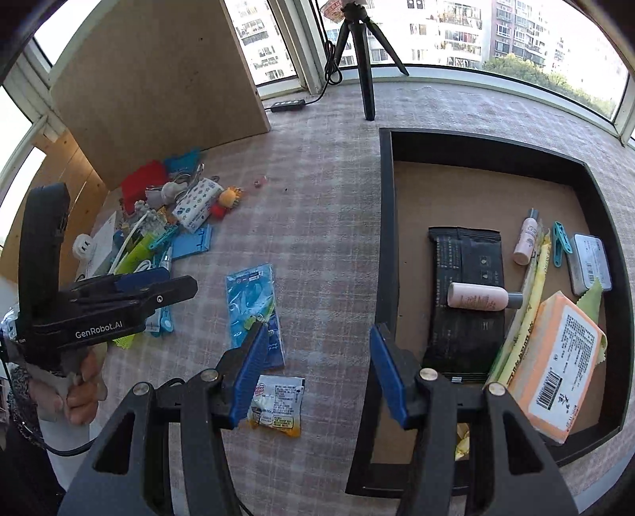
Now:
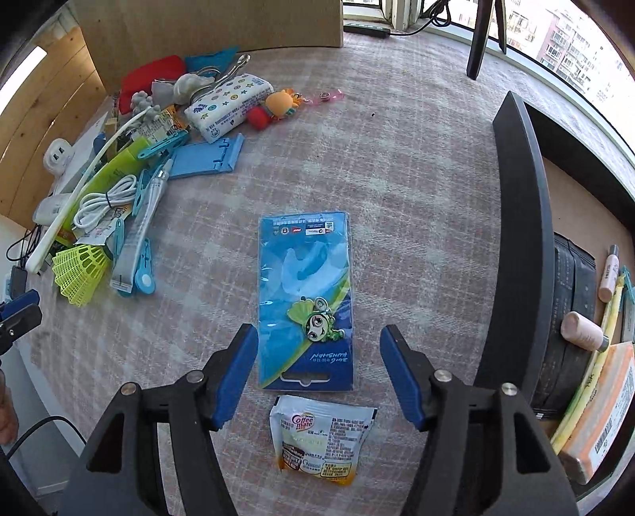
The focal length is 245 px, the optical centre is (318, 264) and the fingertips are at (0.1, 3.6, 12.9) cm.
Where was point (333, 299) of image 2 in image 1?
[266, 314]
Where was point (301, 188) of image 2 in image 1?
[246, 253]
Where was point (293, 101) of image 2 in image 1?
[236, 195]
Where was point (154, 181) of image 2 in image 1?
[163, 263]
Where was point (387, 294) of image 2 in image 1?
[298, 306]
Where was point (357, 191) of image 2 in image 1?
[277, 247]
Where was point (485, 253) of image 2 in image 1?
[367, 263]
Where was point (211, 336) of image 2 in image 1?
[208, 349]
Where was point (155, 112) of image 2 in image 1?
[153, 214]
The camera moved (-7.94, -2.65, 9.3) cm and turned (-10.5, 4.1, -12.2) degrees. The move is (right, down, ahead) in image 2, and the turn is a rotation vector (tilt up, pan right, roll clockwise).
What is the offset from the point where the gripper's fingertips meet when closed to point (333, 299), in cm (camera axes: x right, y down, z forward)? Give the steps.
Match in image 1: (266, 314)
Lens distortion: small
Without the rotation = (266, 314) rotated by (10.5, -4.1, 12.2) degrees = (244, 255)
Parallax in x = 244 - 333 = -89 px
Pixels from centre = 244 - 318 = -74 px
Depth = (focal length × move right - pixels from centre × move ahead) / parallax = (245 × (-7.94) - (-74) × 9.3) / (-89) = (-1945.3 - (-688.2)) / (-89) = -1257.1 / (-89) = 14.1 cm
Right of the camera = (x - centre x) × depth / focal length = (333 - 318) × 14.1 / 245 = 0.9 cm
Down from the camera = (y - centre y) × depth / focal length = (299 - 264) × 14.1 / 245 = 2.0 cm
Offset = (right, down, depth) - fingertips = (0.9, 2.0, 14.1) - (0.1, 3.6, 12.9) = (0.8, -1.6, 1.2) cm
Between the fingers? no
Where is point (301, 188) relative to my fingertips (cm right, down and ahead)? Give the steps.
Match in image 1: (246, 253)
Lens distortion: small
Without the rotation = (246, 253) rotated by (10.5, -4.1, 12.2) degrees = (233, 189)
Parallax in x = 233 - 301 = -68 px
Pixels from centre = 233 - 318 = -85 px
Depth = (focal length × move right - pixels from centre × move ahead) / parallax = (245 × (-7.94) - (-85) × 9.3) / (-68) = (-1945.3 - (-790.5)) / (-68) = -1154.8 / (-68) = 17.0 cm
Right of the camera ≈ -1.2 cm
Down from the camera ≈ -5.5 cm
Offset = (right, down, depth) - fingertips = (-1.2, -5.5, 17.0) - (0.1, 3.6, 12.9) = (-1.3, -9.1, 4.1) cm
Between the fingers? no
